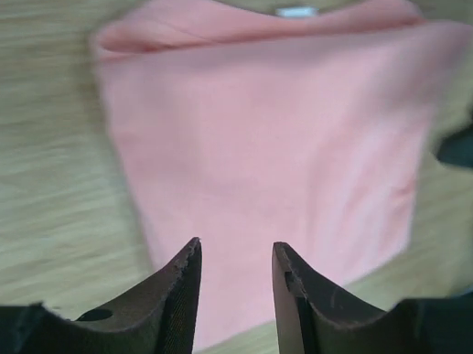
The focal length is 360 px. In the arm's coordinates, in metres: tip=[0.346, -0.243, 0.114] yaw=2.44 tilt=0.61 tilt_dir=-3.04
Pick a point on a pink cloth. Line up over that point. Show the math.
Pink cloth: pixel (263, 129)
Spot straight below the gripper: (178, 177)
Error right in the image ≈ 0.053 m
Error up in the image ≈ 0.025 m
Image right, in the arm's axes = (cos(yaw), sin(yaw)) = (cos(2.44), sin(2.44)) = (-0.764, 0.645)
Image up, in the arm's axes = (-sin(yaw), cos(yaw)) = (-0.645, -0.764)
Move = error right × image right + error up × image up = 0.053 × (-0.764, 0.645) + 0.025 × (-0.645, -0.764) = (-0.057, 0.015) m
Goal = tip + move = (0.346, -0.243) + (-0.057, 0.015) = (0.289, -0.228) m
Length of the move = √((-0.057)² + 0.015²) = 0.059 m
Lined up to begin with (within 0.02 m)? 0.059 ≥ 0.02, so no
